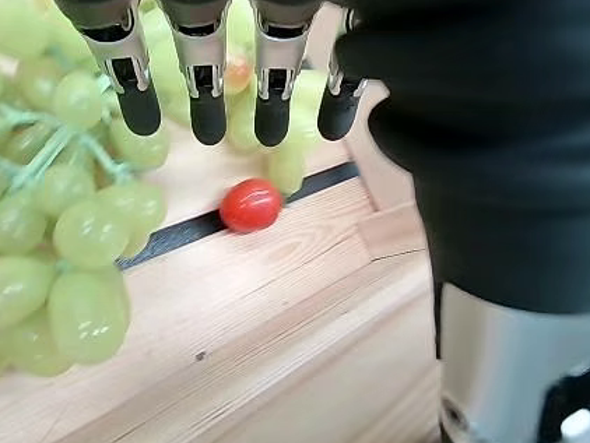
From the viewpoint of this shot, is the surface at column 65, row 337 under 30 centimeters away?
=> Yes
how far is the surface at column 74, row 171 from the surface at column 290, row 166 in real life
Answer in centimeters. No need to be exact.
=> Somewhere around 13 centimeters.
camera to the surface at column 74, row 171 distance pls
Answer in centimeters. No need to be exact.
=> It's about 15 centimeters away.
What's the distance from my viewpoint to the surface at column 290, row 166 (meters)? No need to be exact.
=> 0.25 meters from the camera.
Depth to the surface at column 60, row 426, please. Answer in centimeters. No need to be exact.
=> Around 17 centimeters.
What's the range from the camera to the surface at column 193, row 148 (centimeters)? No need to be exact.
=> Roughly 24 centimeters.
